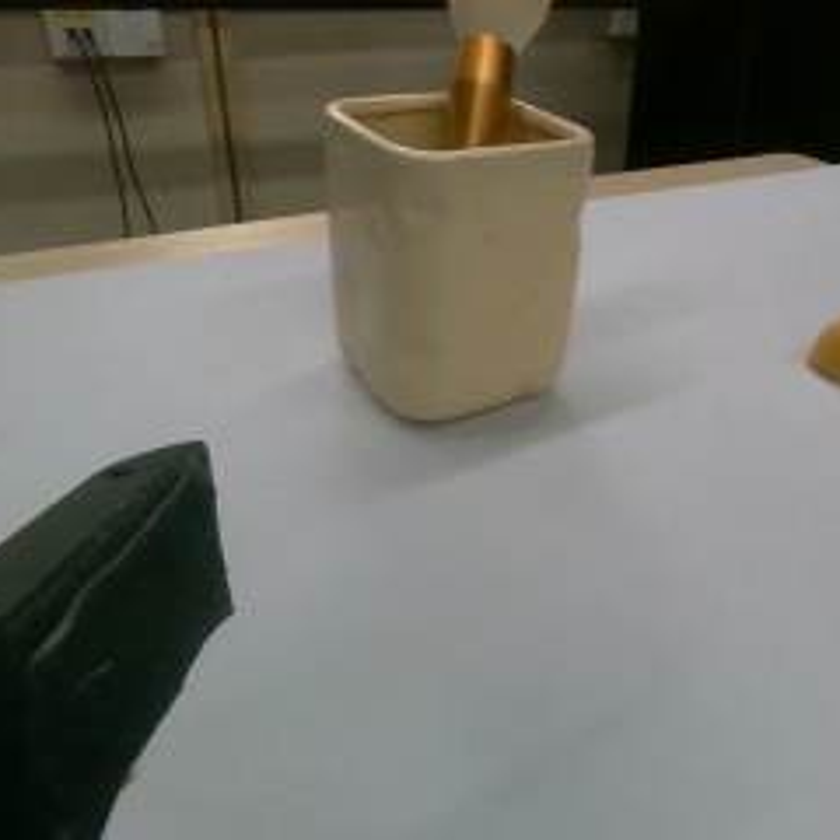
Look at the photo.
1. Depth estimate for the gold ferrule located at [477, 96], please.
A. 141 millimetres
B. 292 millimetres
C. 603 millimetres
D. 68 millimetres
B
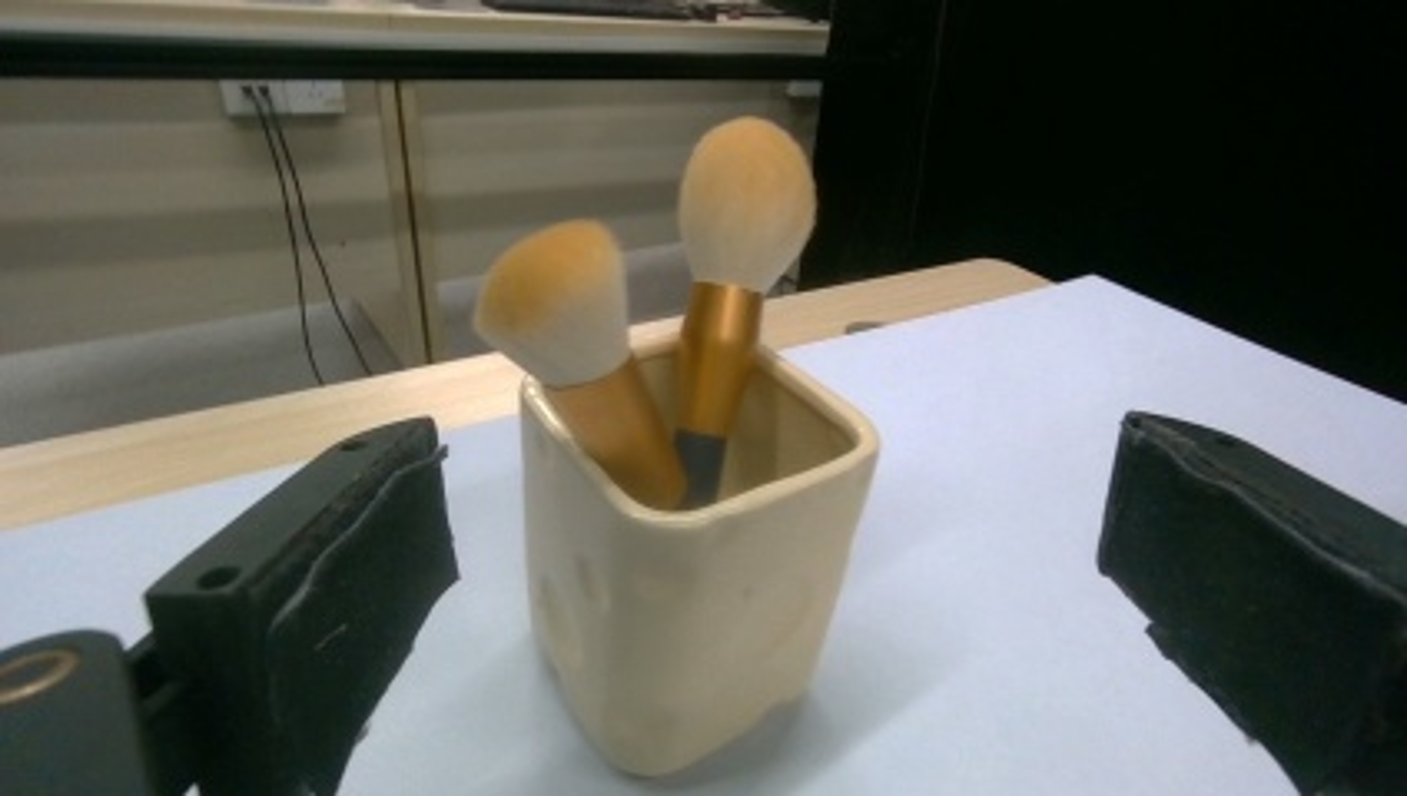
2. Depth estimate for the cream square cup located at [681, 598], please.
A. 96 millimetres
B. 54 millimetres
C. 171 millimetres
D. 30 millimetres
C
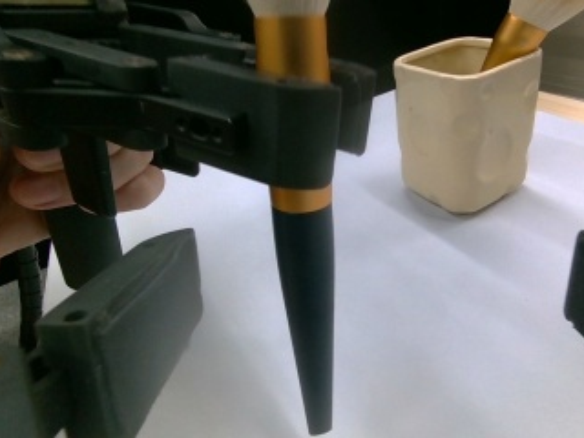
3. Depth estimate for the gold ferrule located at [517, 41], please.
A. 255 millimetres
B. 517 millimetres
A
